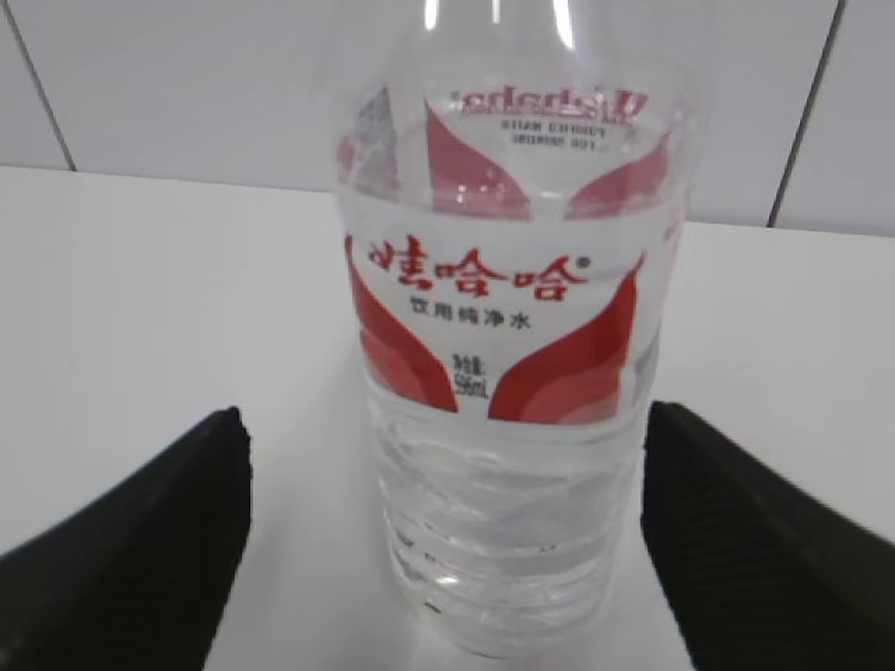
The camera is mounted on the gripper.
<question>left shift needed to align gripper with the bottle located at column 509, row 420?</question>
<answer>nope</answer>
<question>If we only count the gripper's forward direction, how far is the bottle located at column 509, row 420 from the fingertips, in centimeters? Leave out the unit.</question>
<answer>0.9</answer>
